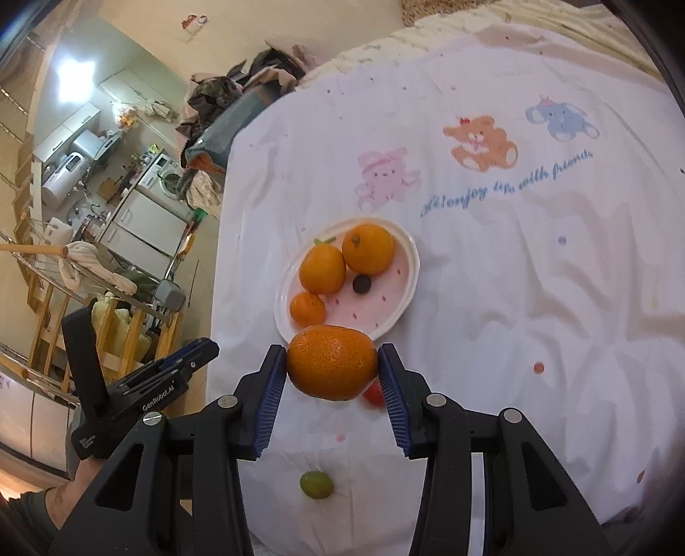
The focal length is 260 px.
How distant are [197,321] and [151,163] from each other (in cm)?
200.5

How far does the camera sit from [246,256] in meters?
0.446

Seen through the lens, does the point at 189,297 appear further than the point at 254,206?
Yes

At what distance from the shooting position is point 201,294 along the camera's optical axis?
1.654 metres

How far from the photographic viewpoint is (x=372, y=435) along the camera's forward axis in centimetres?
21.8

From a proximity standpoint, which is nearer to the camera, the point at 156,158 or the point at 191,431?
the point at 191,431

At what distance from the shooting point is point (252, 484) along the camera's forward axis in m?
0.243

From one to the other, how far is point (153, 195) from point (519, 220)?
2.899 meters

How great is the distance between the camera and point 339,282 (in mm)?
320

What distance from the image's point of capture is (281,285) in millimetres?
370

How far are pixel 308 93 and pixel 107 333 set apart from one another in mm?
1792

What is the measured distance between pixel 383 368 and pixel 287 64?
1.395 meters

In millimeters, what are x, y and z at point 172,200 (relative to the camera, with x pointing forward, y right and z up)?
(2325, -1684, 890)

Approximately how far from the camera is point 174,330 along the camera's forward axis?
4.301ft

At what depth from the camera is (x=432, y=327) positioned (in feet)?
0.798

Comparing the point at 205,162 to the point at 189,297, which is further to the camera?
the point at 189,297

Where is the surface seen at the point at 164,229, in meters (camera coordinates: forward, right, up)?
(2.257, -1.709, 0.569)

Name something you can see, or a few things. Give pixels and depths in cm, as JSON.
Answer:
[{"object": "green fruit", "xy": [317, 484], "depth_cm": 19.5}, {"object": "wooden rack", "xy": [130, 344], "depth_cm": 123.9}, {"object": "pink strawberry-pattern plate", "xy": [403, 274], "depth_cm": 29.6}]
